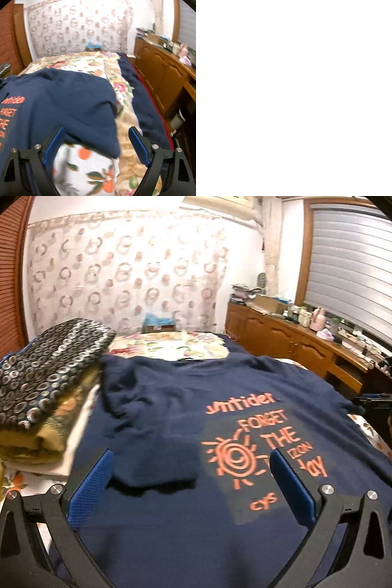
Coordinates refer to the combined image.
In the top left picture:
- Estimate how far from the lens point (90,60) is. Give it in cm. Digits only.
= 102.5
- Which one is farther, camera-wise: point (121,34) or the bed located at (82,63)?
= point (121,34)
- Kindly provide the distance between the bed located at (82,63) and point (55,150). Give it in cm. Digits only.
= 99.4
